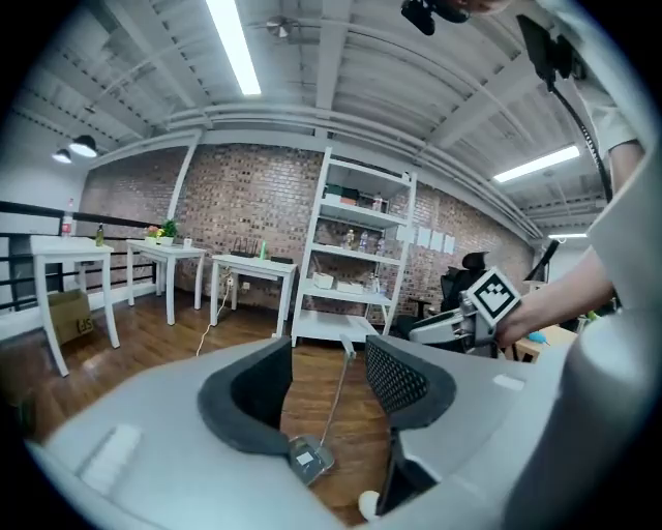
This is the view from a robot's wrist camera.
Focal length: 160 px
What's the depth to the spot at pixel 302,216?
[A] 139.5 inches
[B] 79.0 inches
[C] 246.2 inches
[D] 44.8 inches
B

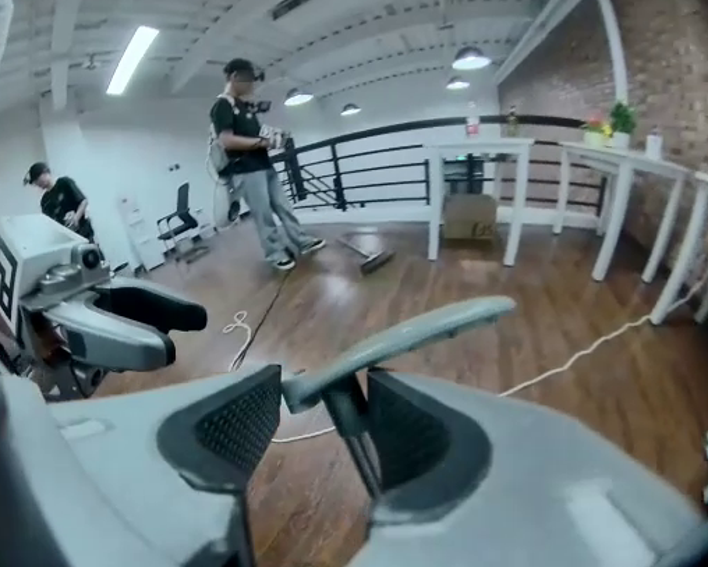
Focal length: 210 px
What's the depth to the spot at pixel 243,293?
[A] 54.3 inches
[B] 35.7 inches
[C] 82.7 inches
A

